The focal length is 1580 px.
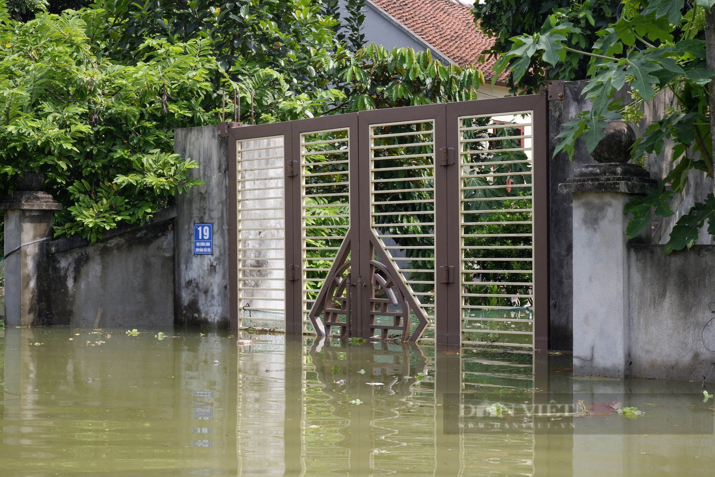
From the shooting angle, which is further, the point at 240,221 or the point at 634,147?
the point at 240,221

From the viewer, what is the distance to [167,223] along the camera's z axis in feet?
71.3

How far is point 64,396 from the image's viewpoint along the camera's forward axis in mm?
11602

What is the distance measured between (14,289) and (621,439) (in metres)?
13.5

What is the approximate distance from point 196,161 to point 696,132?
34.7ft

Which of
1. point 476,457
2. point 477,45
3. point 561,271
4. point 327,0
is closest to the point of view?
point 476,457

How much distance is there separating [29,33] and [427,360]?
1003 cm

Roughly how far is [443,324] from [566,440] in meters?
8.08

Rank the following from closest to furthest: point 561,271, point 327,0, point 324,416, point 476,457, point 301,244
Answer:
1. point 476,457
2. point 324,416
3. point 561,271
4. point 301,244
5. point 327,0

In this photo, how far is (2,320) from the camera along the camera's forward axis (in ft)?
73.8

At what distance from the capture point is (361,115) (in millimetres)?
18141

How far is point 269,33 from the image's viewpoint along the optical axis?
28.4 meters

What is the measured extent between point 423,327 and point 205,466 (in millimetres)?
9612

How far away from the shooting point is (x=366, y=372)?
13.8 metres

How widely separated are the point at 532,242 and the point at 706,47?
5.33 metres

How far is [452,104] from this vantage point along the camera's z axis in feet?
55.2

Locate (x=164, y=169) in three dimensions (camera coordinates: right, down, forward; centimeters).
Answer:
(-252, -91, 2067)

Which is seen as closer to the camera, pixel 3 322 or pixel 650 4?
pixel 650 4

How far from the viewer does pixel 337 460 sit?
8.12 m

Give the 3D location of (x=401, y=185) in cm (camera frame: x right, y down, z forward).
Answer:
(67, -81, 2402)

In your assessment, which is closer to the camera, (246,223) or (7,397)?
(7,397)

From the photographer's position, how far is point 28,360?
15180mm

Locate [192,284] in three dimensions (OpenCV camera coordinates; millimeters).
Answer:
(-2223, 619, 21250)
